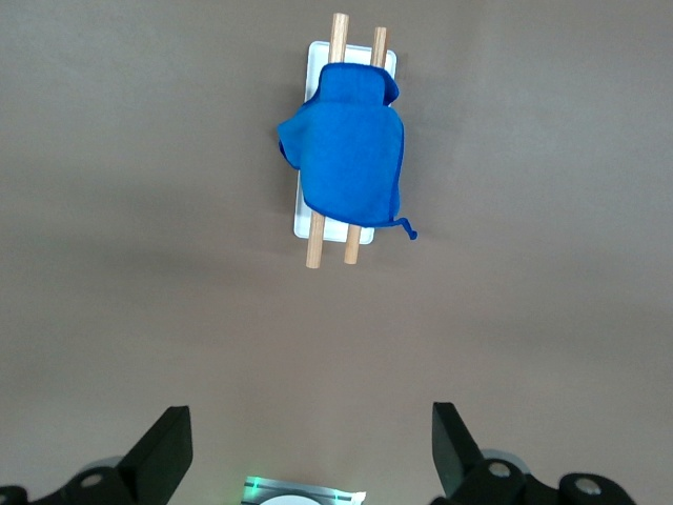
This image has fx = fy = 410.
- is the towel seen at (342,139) left of the jaws
- Nope.
- What vertical jog, in the gripper's frame, puts the fingertips in line with the towel? In meters, please.
- Moving 0.152 m up aligns it.
- Distance from the jaw tips to the towel along the approach axis? In meters, please.
- Around 0.229 m to go.
